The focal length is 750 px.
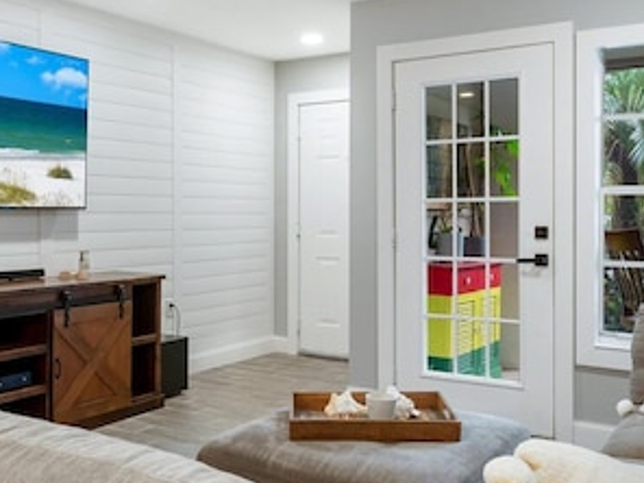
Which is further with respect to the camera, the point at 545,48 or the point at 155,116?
the point at 155,116

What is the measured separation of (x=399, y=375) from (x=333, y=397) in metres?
1.80

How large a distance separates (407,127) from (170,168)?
6.06 ft

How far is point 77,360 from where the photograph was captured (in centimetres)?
406

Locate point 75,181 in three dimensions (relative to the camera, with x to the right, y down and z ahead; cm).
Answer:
(-150, -37, 451)

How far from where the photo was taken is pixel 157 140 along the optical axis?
5.19 metres

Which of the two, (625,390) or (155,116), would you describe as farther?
(155,116)

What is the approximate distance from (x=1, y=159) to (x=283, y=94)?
2729mm

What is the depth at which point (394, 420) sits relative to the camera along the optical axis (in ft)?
8.08

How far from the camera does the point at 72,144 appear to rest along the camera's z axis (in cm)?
448

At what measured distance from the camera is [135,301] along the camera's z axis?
4.66m

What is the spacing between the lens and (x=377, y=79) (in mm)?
4448

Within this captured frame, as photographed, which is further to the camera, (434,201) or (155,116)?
(155,116)

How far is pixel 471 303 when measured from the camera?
425 centimetres

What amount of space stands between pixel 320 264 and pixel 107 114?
7.22 feet

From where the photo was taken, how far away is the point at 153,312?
465 cm

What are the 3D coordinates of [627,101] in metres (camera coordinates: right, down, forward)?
(1.56, -0.72, 3.82)

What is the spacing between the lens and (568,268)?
3907 millimetres

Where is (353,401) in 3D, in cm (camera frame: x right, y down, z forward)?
(11, 56, 266)

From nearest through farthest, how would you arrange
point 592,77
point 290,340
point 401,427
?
point 401,427 < point 592,77 < point 290,340

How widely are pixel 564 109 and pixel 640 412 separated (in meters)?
1.75

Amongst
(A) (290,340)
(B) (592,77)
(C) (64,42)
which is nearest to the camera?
(B) (592,77)

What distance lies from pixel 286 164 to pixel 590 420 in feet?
10.8
